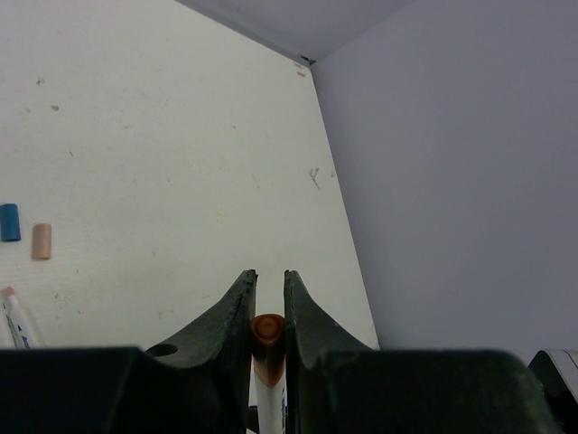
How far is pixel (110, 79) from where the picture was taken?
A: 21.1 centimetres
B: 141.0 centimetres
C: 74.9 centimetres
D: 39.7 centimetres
D
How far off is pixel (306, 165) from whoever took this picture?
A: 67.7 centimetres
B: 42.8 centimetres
A
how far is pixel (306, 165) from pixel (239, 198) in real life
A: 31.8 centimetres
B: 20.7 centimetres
B
